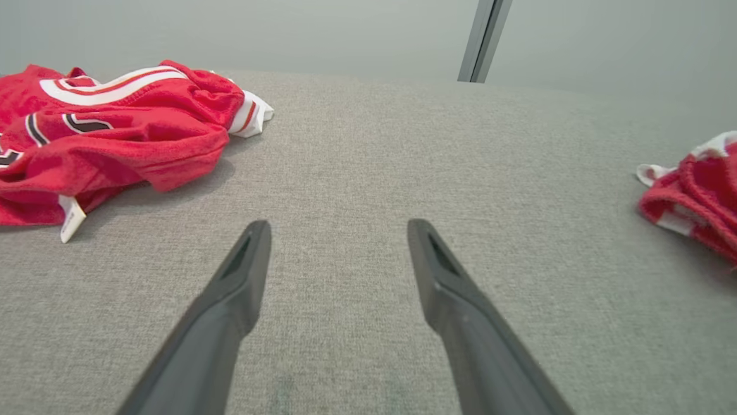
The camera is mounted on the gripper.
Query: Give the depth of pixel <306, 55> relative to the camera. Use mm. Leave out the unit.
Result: 589
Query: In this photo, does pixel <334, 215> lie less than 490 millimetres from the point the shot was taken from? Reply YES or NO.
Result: YES
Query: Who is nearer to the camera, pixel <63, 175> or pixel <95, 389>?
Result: pixel <95, 389>
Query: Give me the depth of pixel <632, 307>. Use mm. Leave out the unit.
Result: 187
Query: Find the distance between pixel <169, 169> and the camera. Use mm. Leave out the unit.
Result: 184
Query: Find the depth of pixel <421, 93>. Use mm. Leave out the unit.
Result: 341
